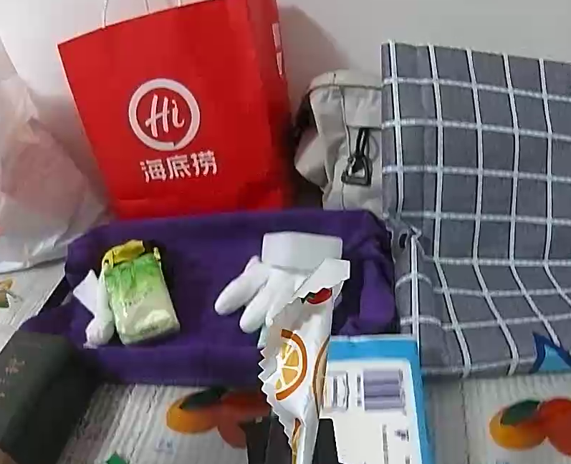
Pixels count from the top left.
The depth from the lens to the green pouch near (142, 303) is 37.6 centimeters.
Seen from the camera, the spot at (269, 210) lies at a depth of 48.7 centimeters.
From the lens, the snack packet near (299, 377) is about 9.6 centimeters away.
